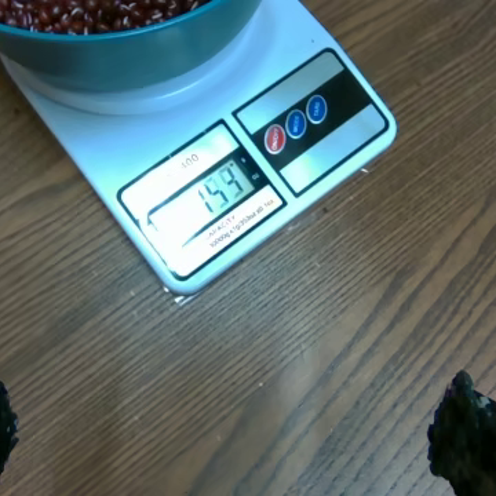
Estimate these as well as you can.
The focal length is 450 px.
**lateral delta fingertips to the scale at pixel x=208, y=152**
left 1.2 cm

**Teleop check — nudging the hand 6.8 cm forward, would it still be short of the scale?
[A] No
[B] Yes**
[B]

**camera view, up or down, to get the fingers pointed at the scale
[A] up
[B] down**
[A]

